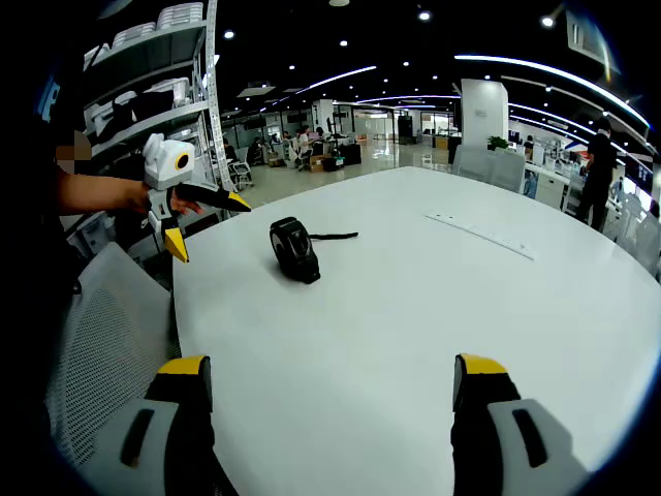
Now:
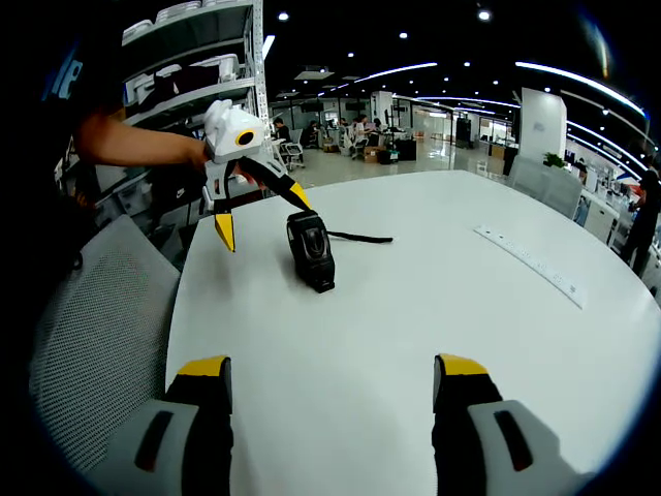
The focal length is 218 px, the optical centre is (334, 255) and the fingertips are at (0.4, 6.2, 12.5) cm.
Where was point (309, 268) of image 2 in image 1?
[296, 264]
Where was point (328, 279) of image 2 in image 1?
[315, 271]
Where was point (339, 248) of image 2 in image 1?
[315, 246]
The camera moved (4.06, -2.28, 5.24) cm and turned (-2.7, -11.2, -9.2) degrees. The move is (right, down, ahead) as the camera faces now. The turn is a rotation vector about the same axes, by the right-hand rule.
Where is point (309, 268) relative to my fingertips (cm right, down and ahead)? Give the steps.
Same point in image 1: (296, 264)
Lens distortion: small
With the camera's turn undone = (296, 264) rotated by (2.7, 11.2, 9.2) degrees = (339, 251)
Shift in x = 339 - 309 = 30 px
Pixels from centre = 339 - 334 = 5 px
Depth = (focal length × move right - pixels from centre × move ahead) / shift = (218 × 4.06 - 5 × 5.24) / 30 = (885.08 - 26.2) / 30 = 858.88 / 30 = 28.6 cm
Right of the camera = (x - centre x) × depth / focal length = (309 - 334) × 28.6 / 218 = -3.3 cm
Down from the camera = (y - centre y) × depth / focal length = (268 - 255) × 28.6 / 218 = 1.7 cm
Offset = (right, down, depth) - fingertips = (-3.3, 1.7, 28.6) - (0.4, 6.2, 12.5) = (-3.7, -4.5, 16.1) cm
Between the fingers? no
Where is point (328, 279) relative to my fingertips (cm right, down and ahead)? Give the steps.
Same point in image 1: (315, 271)
Lens distortion: small
With the camera's turn undone = (315, 271) rotated by (2.7, 11.2, 9.2) degrees = (356, 261)
Shift in x = 356 - 328 = 28 px
Pixels from centre = 356 - 334 = 22 px
Depth = (focal length × move right - pixels from centre × move ahead) / shift = (218 × 4.06 - 22 × 5.24) / 28 = (885.08 - 115.28) / 28 = 769.8 / 28 = 27.5 cm
Right of the camera = (x - centre x) × depth / focal length = (328 - 334) × 27.5 / 218 = -0.8 cm
Down from the camera = (y - centre y) × depth / focal length = (279 - 255) × 27.5 / 218 = 3.0 cm
Offset = (right, down, depth) - fingertips = (-0.8, 3.0, 27.5) - (0.4, 6.2, 12.5) = (-1.2, -3.2, 15.0) cm
Between the fingers? no
